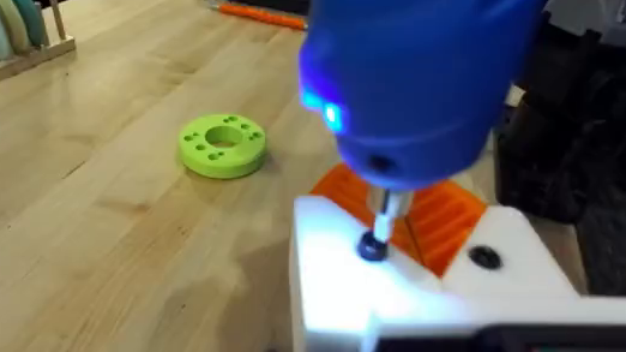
To fit around the green disc at (x=222, y=139), the fingers should spread 8.4 cm.
